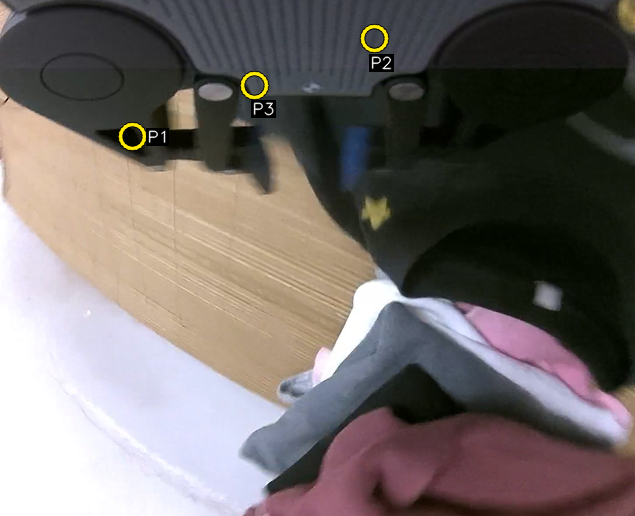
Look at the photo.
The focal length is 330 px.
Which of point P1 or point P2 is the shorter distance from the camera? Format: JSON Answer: {"answer": "point P2"}
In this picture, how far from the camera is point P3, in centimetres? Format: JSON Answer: {"answer_cm": 5.8}
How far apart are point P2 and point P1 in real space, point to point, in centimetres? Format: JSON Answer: {"answer_cm": 7.0}
